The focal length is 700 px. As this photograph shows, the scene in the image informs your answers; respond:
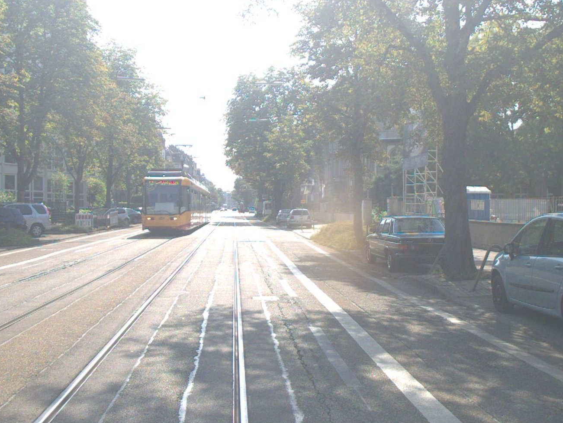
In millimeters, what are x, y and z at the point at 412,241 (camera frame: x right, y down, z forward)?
(3297, 708, 17694)

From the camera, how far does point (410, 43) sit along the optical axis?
15.4 meters

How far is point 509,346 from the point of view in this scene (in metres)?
8.27

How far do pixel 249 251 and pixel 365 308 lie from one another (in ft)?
41.5

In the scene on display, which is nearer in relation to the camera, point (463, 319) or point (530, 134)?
point (463, 319)

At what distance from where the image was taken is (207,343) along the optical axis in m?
7.77

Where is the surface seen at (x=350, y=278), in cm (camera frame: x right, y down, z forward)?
(150, 140, 1532)

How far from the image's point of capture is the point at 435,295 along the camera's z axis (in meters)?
13.2

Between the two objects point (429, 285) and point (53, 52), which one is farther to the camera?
point (53, 52)

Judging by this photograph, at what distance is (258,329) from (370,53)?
11.9 metres

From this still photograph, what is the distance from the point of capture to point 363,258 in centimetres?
2226

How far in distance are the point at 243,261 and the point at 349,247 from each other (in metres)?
7.79

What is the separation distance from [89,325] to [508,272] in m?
6.40

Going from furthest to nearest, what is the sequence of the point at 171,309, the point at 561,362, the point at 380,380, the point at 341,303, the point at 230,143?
the point at 230,143 > the point at 341,303 > the point at 171,309 > the point at 561,362 > the point at 380,380

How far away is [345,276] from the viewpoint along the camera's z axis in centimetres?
1585

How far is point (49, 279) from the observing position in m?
14.1

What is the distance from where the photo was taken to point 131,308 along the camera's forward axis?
10.2m

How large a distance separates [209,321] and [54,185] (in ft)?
207

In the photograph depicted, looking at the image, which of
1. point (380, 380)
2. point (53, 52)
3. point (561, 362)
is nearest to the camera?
point (380, 380)

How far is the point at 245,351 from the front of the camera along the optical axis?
24.0 feet

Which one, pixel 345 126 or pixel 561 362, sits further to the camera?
pixel 345 126

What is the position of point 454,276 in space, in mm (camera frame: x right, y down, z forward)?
(3618, 1294, 14758)

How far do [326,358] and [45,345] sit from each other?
301cm
